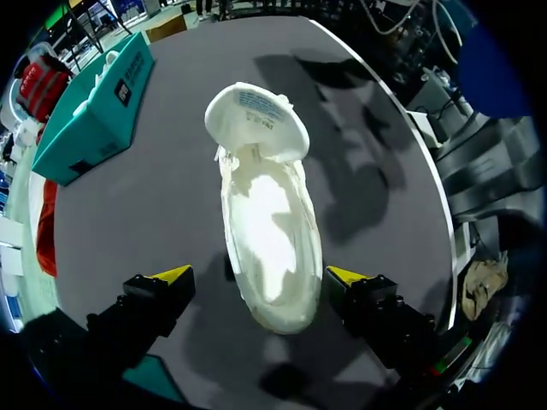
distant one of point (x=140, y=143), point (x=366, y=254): Point (x=140, y=143)
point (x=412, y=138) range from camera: 294mm
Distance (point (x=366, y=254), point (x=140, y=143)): 438mm
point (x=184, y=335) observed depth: 197mm
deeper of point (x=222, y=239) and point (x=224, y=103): Point (x=222, y=239)
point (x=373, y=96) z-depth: 319mm
